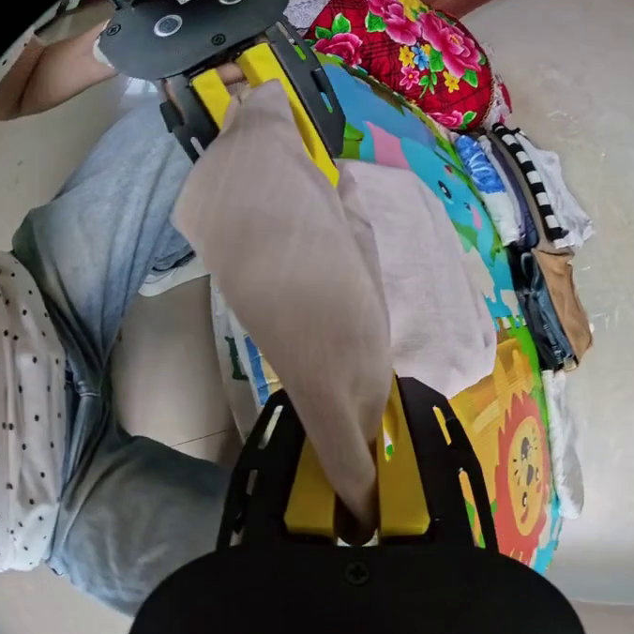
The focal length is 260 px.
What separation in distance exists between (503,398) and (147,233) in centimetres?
69.5

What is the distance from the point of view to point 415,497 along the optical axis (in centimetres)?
5.4

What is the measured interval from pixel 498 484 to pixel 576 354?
502 millimetres

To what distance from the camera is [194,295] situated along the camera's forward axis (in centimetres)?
87.8

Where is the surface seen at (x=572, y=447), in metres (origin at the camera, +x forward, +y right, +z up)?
(0.582, 0.933, -0.436)

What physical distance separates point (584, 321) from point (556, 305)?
28.5cm

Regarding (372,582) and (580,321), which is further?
(580,321)

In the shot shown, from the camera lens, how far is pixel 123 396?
67.7cm

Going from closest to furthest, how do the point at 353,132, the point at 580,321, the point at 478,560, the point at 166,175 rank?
1. the point at 478,560
2. the point at 166,175
3. the point at 353,132
4. the point at 580,321

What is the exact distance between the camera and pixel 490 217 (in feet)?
2.36

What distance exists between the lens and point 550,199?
58.1cm

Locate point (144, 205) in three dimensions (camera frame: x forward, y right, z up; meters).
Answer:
(0.331, -0.248, 0.167)

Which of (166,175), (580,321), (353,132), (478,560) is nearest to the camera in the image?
(478,560)

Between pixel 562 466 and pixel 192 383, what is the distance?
3.942ft

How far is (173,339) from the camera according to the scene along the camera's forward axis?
80.1 centimetres

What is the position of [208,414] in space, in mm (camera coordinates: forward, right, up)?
(761, -348, -286)

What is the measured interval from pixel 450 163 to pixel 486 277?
41.5 centimetres

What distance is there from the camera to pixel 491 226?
2.325 ft

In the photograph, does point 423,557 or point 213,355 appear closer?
point 423,557

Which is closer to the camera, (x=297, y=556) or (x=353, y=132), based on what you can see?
(x=297, y=556)

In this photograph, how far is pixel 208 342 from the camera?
841 mm

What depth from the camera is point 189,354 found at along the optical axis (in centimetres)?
80.5

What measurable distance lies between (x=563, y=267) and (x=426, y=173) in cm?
65.2
